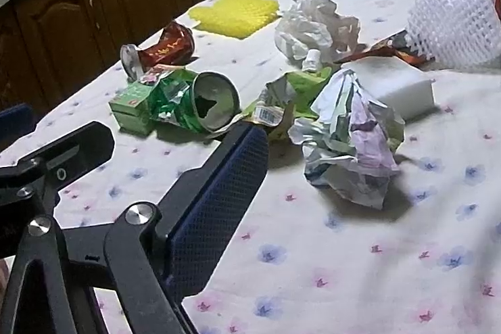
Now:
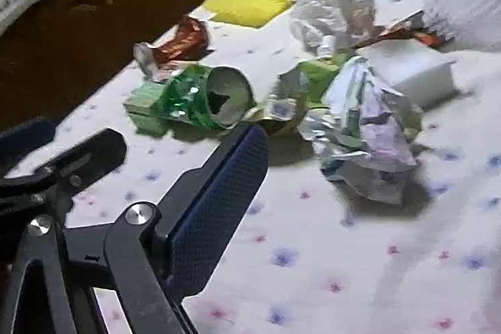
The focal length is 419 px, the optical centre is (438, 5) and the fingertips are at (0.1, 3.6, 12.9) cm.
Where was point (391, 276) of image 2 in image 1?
[374, 273]
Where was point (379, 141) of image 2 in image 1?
[366, 147]
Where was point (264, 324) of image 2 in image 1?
[251, 316]
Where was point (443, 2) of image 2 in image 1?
[425, 23]
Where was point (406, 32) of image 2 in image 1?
[388, 50]
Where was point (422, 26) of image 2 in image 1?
[404, 45]
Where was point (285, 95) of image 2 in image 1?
[272, 103]
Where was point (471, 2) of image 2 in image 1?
[452, 25]
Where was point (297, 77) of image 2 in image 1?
[283, 86]
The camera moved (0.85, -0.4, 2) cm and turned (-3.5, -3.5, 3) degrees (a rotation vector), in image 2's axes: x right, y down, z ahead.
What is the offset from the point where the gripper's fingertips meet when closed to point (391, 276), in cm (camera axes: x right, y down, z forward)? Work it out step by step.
In image 1: (374, 273)
Lens distortion: significant, but it mostly cancels in the depth
With the camera's turn undone = (374, 273) rotated by (3.5, 3.5, -3) degrees = (415, 239)
Disparity in y = 239 - 276 = -37 px
Pixels from centre = 239 - 5 = 234 px
Depth = (focal length * move down - pixels from centre * move ahead) / disparity = (419 * (-0.4) - 234 * 2) / (-37) = (-167.6 - 468) / (-37) = -635.6 / (-37) = 17.2 cm
Right of the camera: about -2.3 cm
Down from the camera: about 13.2 cm
From the fingertips = (right, down, depth) - fingertips = (-2.3, 13.2, 17.2) - (0.1, 3.6, 12.9) = (-2.4, 9.6, 4.3) cm
Between the fingers? no
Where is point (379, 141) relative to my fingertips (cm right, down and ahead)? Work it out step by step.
In image 1: (366, 147)
Lens distortion: small
With the camera's turn undone = (366, 147) rotated by (3.5, 3.5, -3) degrees = (400, 121)
Disparity in x = 400 - 379 = 21 px
Pixels from centre = 400 - 438 = -38 px
Depth = (focal length * move right - pixels from centre * move ahead) / disparity = (419 * 0.85 - (-38) * 2) / 21 = (356.15 - (-76)) / 21 = 432.15 / 21 = 20.6 cm
Right of the camera: about -3.1 cm
Down from the camera: about 7.0 cm
From the fingertips = (right, down, depth) - fingertips = (-3.1, 7.0, 20.6) - (0.1, 3.6, 12.9) = (-3.2, 3.4, 7.7) cm
Between the fingers? no
